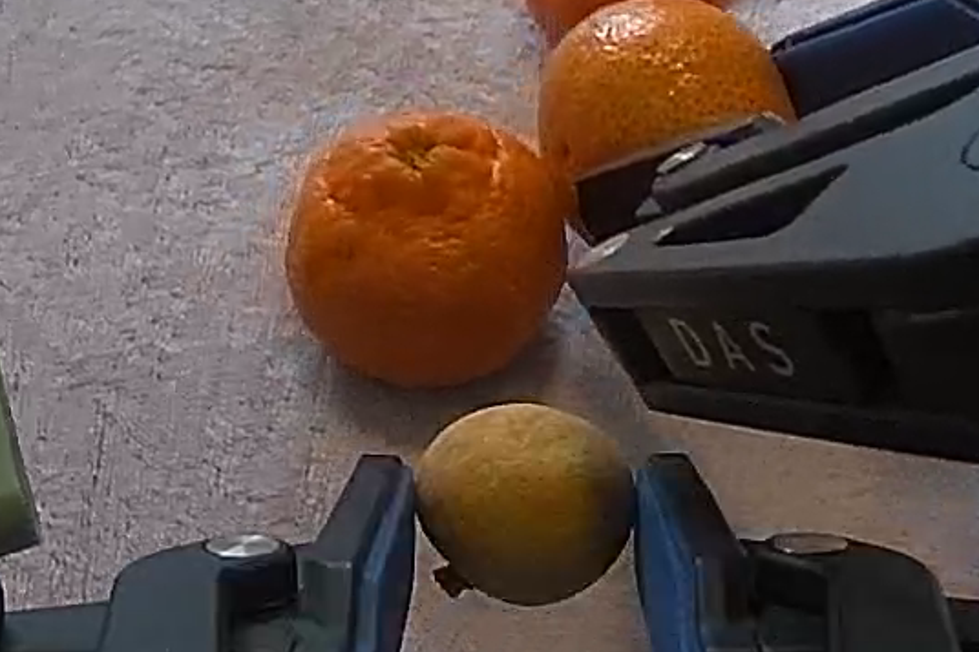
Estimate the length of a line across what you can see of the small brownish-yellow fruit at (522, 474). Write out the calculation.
True size ≈ 2.3 cm
Opposite edges: (513, 401), (539, 606)
Apparent size = √((539 − 513)² + (606 − 401)²) = 207 px
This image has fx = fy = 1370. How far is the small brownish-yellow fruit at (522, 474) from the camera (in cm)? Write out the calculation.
Distance from the camera = focal length × true size ÷ apparent size = 1370 × 2.3 ÷ 207 = 15.2 cm
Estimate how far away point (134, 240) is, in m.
0.248
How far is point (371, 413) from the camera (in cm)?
22.8
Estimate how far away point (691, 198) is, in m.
0.157
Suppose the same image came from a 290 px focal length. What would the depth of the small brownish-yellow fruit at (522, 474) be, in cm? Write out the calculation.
Distance from the camera = focal length × true size ÷ apparent size = 290 × 2.3 ÷ 207 = 3.2 cm
